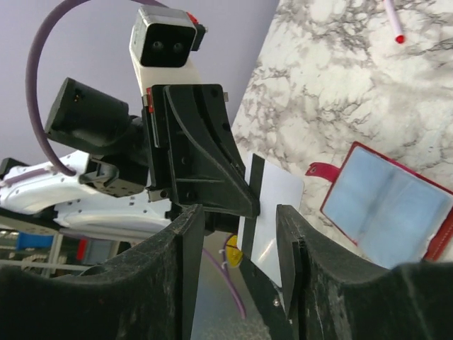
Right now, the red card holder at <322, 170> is 12 inches from the gripper tips.
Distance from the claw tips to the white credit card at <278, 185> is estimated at 2 inches.
